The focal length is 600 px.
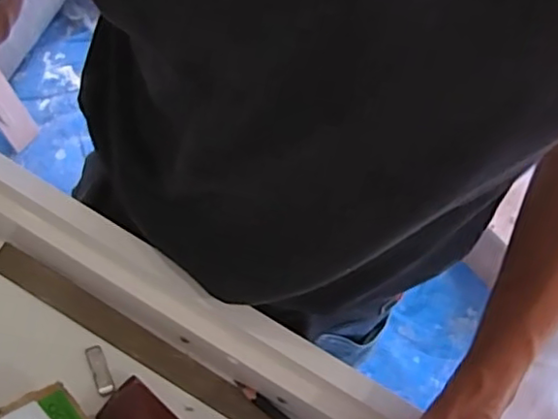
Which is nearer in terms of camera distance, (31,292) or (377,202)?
(377,202)

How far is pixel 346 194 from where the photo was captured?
29.7cm

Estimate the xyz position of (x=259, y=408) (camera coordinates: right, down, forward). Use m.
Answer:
(-0.020, 0.180, 0.532)

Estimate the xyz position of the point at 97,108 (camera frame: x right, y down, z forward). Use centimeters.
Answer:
(-12.5, -6.8, 40.7)

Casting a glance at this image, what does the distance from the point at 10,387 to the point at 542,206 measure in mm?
433

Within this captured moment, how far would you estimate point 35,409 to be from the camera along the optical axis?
0.395m

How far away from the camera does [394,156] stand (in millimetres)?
267

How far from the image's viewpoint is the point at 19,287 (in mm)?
524

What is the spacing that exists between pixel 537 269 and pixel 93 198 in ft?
1.025

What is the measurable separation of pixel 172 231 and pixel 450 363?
120.4 centimetres

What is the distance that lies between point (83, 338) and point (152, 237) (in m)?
0.155

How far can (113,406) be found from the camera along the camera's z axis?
0.483 metres

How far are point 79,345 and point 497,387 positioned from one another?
13.13 inches

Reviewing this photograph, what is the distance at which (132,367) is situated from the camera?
1.691 feet

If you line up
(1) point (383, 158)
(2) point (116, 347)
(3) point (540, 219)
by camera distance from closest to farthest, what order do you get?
(1) point (383, 158) < (3) point (540, 219) < (2) point (116, 347)

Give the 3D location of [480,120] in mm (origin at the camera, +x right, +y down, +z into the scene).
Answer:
(69, -30, 237)

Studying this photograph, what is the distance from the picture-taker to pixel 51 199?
44.7 cm

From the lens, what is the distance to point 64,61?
1519 mm

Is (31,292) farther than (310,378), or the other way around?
(31,292)

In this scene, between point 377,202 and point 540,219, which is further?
point 540,219

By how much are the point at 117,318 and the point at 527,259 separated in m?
0.329

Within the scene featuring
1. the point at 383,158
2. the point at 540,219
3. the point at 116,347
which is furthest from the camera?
the point at 116,347

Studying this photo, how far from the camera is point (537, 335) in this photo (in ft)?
1.285
